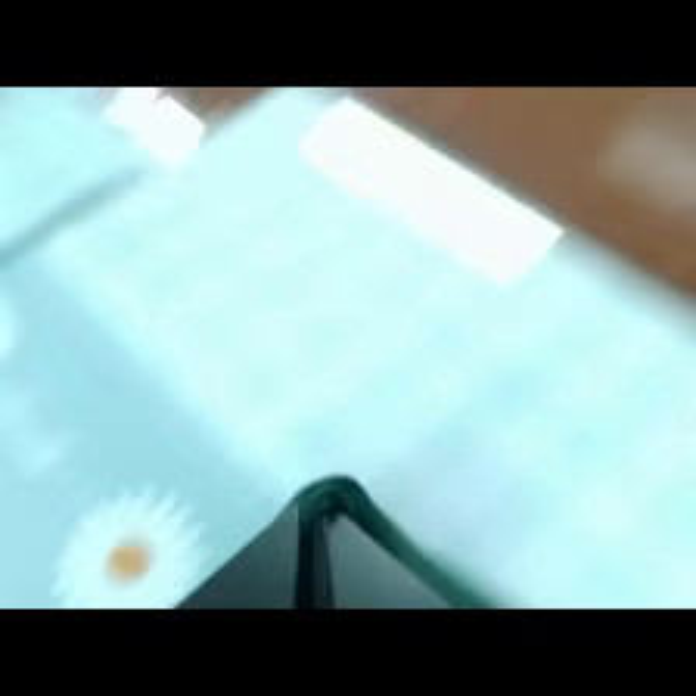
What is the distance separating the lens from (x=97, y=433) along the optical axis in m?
0.63

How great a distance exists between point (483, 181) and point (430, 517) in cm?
33.8

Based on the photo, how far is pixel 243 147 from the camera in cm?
75.9

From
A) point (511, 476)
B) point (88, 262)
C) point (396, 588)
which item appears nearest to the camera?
point (396, 588)

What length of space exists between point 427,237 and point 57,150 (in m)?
0.44

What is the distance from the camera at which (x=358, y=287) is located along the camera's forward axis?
0.65 metres

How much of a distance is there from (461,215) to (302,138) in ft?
0.65

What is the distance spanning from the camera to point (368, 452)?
0.57 m

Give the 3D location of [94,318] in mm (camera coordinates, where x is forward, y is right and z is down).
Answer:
(699, -204, -67)

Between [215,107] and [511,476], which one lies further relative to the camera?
[215,107]

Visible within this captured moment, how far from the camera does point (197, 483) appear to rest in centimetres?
59.2

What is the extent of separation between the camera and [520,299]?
614 mm

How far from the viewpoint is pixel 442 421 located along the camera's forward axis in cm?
57.1

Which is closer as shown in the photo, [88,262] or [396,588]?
[396,588]

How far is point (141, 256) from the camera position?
0.72 m

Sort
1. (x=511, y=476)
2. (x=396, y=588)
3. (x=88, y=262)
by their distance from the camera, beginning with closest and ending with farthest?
(x=396, y=588)
(x=511, y=476)
(x=88, y=262)

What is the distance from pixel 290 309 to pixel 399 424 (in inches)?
6.00

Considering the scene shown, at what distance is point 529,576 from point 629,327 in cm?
22.7

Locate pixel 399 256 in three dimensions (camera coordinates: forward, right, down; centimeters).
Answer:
(65.8, 9.0, -12.1)

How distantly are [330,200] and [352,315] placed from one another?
0.14 metres

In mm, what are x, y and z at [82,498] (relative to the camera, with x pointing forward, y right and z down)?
(606, -187, 95)

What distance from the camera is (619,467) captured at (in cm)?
52.3

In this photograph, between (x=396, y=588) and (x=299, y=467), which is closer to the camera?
(x=396, y=588)
